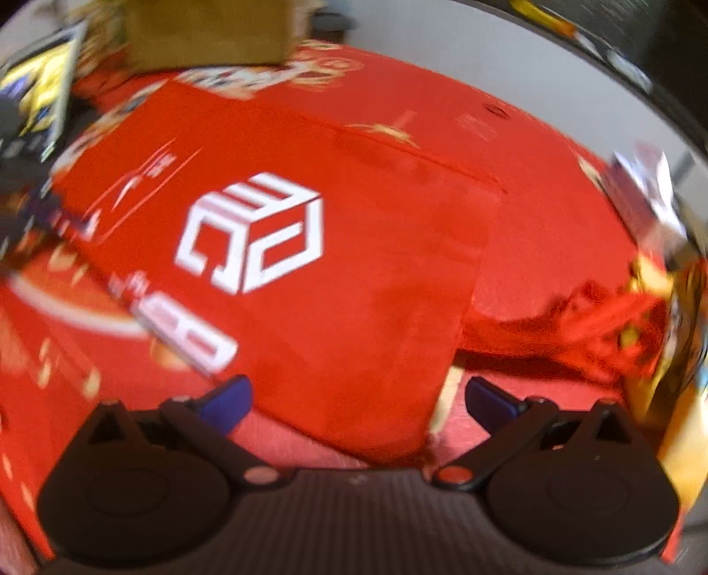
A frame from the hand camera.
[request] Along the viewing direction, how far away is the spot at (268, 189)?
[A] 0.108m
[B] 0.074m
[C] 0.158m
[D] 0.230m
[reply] [D] 0.230m
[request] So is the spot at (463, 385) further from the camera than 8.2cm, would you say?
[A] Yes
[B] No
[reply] [A] Yes
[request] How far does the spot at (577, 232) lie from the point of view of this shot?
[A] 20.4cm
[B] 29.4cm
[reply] [B] 29.4cm
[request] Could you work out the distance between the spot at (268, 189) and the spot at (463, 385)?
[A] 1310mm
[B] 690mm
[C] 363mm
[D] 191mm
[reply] [D] 191mm
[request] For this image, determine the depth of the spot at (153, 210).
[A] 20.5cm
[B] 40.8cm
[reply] [A] 20.5cm
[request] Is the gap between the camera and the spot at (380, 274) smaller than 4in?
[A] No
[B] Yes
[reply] [A] No
